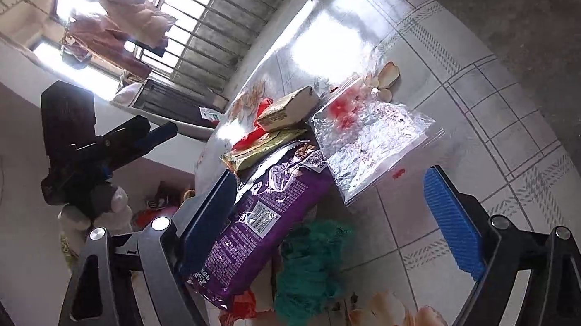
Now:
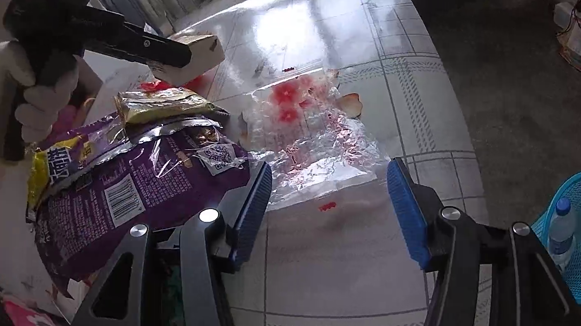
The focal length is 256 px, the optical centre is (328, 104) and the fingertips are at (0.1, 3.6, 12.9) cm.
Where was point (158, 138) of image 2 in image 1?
[269, 169]
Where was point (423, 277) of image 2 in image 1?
[495, 163]
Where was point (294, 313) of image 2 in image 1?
[419, 236]
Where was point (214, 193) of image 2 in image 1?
[325, 183]
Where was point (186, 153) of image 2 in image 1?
[294, 168]
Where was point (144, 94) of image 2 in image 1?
[240, 149]
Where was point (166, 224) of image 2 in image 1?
[299, 217]
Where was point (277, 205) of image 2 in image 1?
[362, 186]
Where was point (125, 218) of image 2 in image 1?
[267, 228]
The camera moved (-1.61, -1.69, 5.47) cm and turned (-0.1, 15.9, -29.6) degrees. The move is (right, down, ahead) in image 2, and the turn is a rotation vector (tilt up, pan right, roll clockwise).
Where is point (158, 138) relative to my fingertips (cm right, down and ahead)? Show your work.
Same point in image 1: (269, 169)
Lens distortion: too large to triangulate
Estimated depth ~ 16.2 cm
Right of the camera ~ -12.9 cm
Down from the camera ~ 2.6 cm
From the fingertips = (right, down, depth) - fingertips = (-12.9, 2.6, 16.2) - (0.1, 3.6, 12.9) = (-13.0, -1.0, 3.3) cm
Between the fingers? no
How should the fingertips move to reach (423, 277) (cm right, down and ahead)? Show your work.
Same point in image 1: (495, 163)
Lens distortion: too large to triangulate
Estimated depth ~ 11.3 cm
Right of the camera ~ 5.4 cm
Down from the camera ~ 9.8 cm
From the fingertips = (right, down, depth) - fingertips = (5.4, 9.8, 11.3) - (0.1, 3.6, 12.9) = (5.3, 6.2, -1.6) cm
Between the fingers? no
